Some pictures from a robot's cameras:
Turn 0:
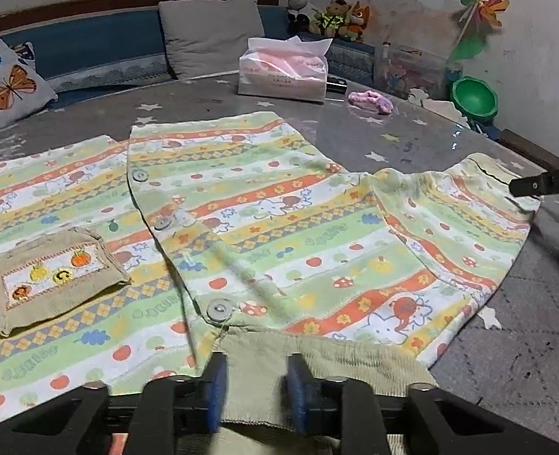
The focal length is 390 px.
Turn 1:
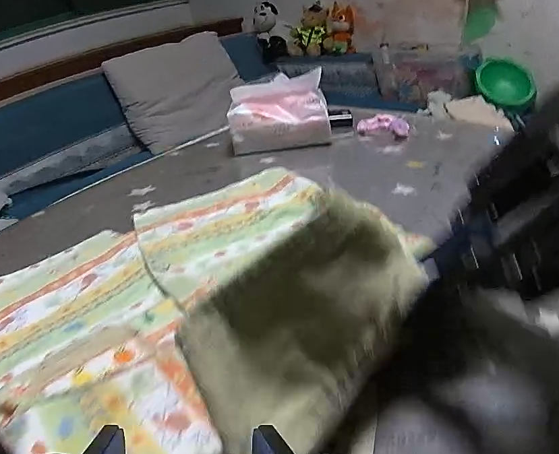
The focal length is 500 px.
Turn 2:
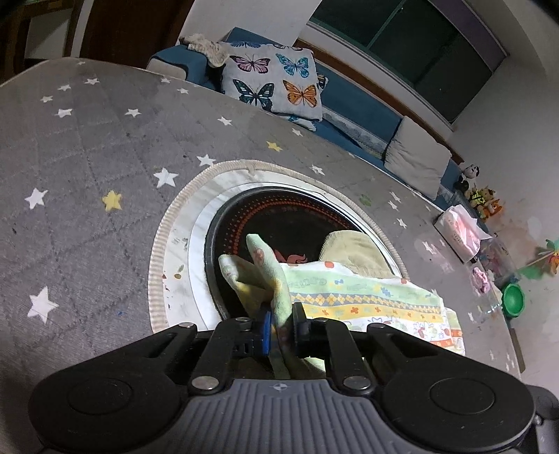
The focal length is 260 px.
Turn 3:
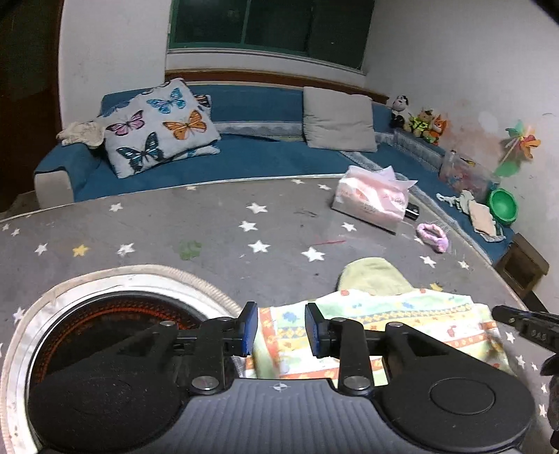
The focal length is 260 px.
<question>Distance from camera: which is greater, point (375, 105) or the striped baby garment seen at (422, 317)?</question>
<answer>point (375, 105)</answer>
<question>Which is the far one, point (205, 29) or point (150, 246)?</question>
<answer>point (205, 29)</answer>
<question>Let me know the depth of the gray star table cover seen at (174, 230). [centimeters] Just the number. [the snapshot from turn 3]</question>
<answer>33.6</answer>
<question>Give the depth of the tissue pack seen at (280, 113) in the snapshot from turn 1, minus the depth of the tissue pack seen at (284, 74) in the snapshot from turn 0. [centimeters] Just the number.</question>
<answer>9.4</answer>
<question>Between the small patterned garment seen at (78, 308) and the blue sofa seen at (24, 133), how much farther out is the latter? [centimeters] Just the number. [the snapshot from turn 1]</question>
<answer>135.6</answer>
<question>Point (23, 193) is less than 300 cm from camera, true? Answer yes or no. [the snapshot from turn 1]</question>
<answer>Yes.</answer>
